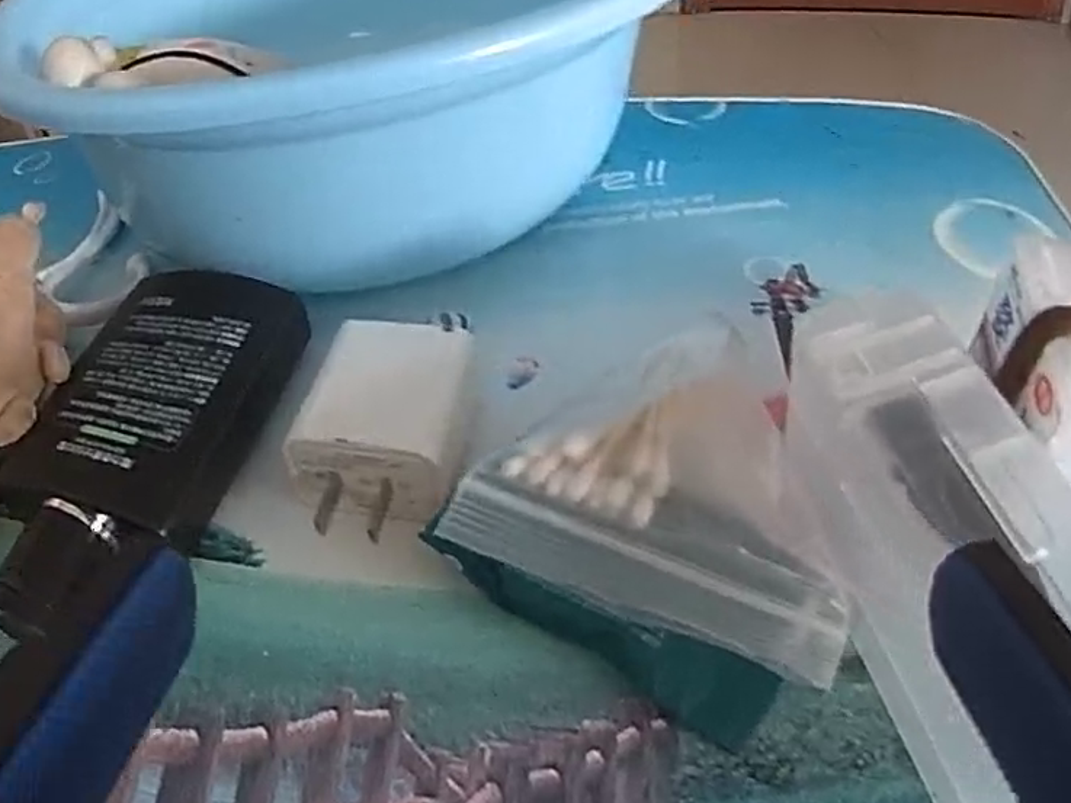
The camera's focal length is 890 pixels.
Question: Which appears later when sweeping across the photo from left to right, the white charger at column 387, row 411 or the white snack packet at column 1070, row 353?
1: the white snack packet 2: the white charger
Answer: 1

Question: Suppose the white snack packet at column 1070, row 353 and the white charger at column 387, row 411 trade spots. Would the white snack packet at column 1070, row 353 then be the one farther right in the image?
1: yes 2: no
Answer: 2

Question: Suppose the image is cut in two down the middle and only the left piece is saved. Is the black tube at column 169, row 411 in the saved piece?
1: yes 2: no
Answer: 1

